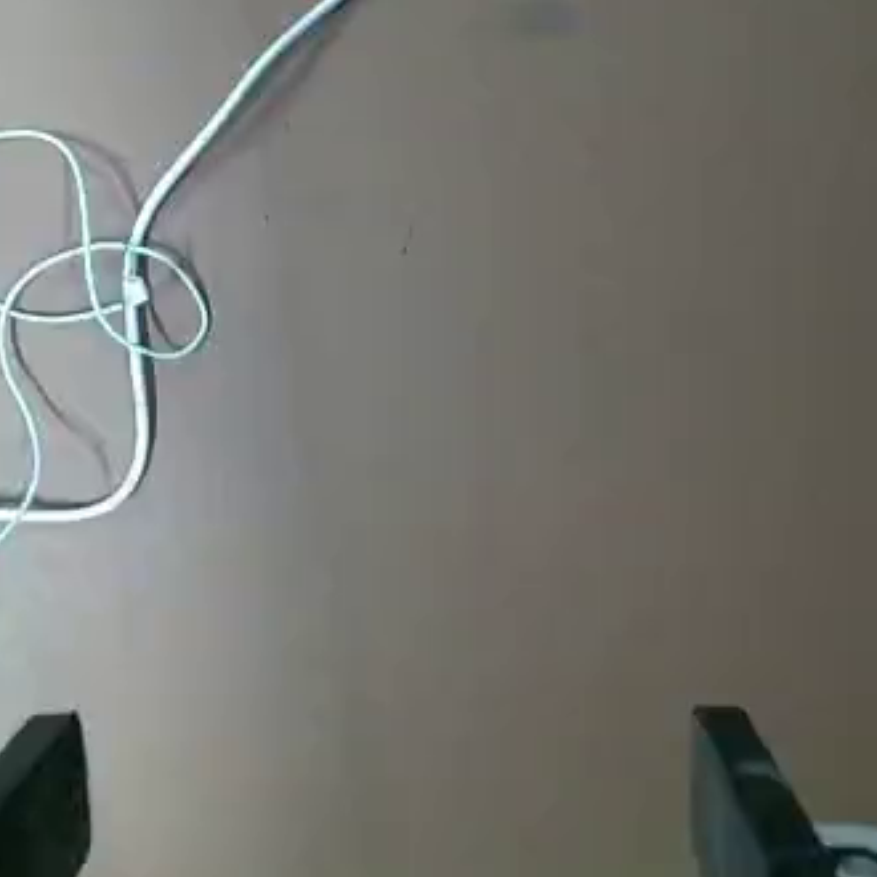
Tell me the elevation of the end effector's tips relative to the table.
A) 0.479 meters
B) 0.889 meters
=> A
